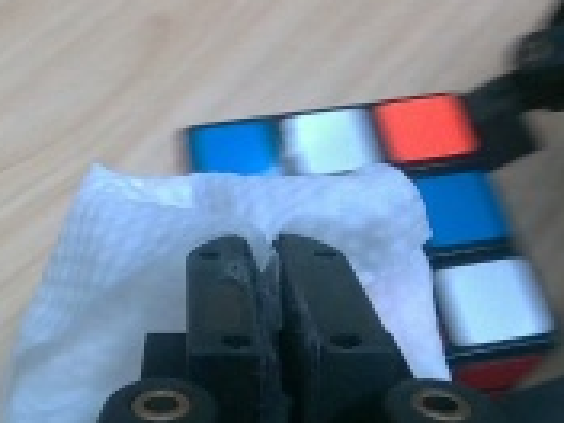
the white crumpled tissue at [158, 286] camera distance:
9.6 cm
the white crumpled tissue at [158, 286] to pixel [113, 149] dist:
11.6 cm
camera depth of pixel [120, 168]:
20.0 cm
camera range to pixel [472, 110]:
15.9 cm
estimated depth of pixel [543, 402]:
12.9 cm
measured depth of pixel [398, 110]:
14.1 cm
nearest pick (pixel [104, 1], pixel [504, 126]):
Pixel [504, 126]
